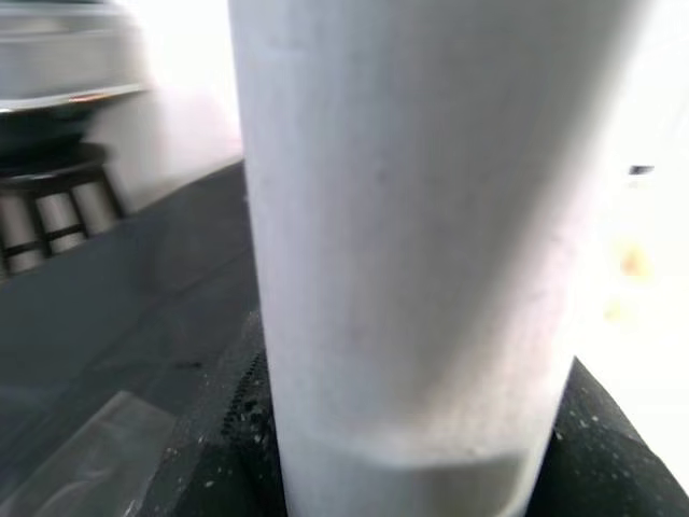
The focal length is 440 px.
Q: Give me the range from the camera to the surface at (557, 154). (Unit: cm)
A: Looks like 4.6 cm.
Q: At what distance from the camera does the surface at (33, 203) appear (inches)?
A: Estimated at 35.8 in.
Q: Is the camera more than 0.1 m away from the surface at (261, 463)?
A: No
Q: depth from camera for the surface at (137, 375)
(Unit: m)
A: I'd estimate 0.299 m.
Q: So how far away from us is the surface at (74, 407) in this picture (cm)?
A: It's roughly 27.5 cm from the lens.
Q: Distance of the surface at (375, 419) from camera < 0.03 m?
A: No
